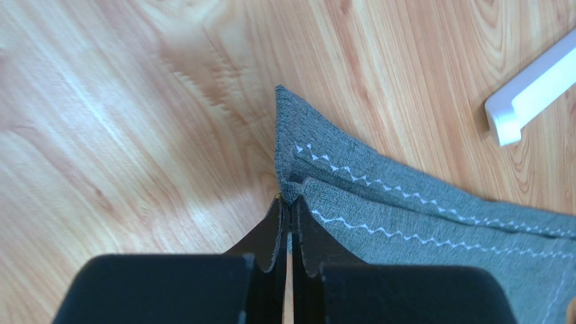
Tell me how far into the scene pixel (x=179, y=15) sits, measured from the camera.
Around 14.5 centimeters
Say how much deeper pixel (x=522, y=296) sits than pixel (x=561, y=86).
Around 9.4 centimeters
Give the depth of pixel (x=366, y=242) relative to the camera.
Around 21.8 centimeters
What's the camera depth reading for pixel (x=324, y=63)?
Around 17.9 centimeters
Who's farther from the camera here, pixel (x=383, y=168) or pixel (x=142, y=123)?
Pixel (x=383, y=168)
